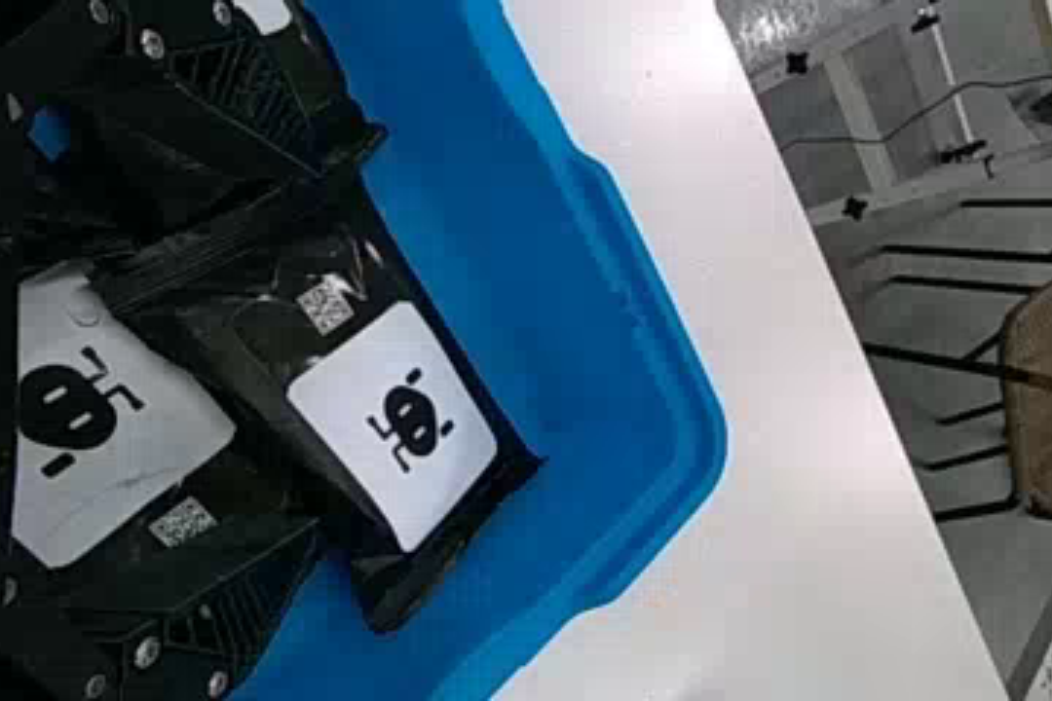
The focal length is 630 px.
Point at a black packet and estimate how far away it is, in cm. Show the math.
Pixel: (276, 296)
Opposite edges: (217, 223), (473, 534)
Size in the image = √((473 − 217)² + (534 − 223)²) = 403 px
Real size ≈ 13.0 cm
Depth = focal length × real size / size in the image = 630 × 13.0 / 403 = 20.3 cm
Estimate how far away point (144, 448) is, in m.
0.177
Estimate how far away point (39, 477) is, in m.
0.164
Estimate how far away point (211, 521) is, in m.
0.186
